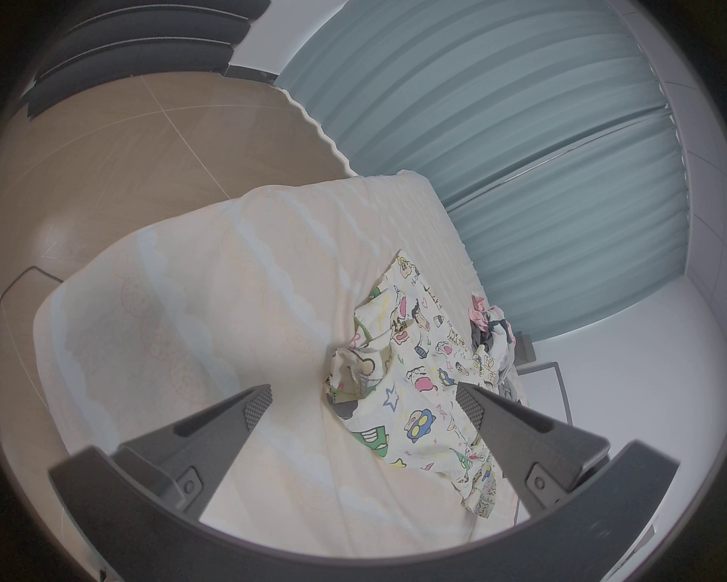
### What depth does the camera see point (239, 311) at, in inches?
around 5 inches

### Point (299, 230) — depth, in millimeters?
around 191 millimeters

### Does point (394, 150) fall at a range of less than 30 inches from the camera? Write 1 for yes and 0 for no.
0

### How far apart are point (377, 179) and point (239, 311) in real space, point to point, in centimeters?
around 47 centimeters

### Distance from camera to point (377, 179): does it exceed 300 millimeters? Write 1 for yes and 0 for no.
1

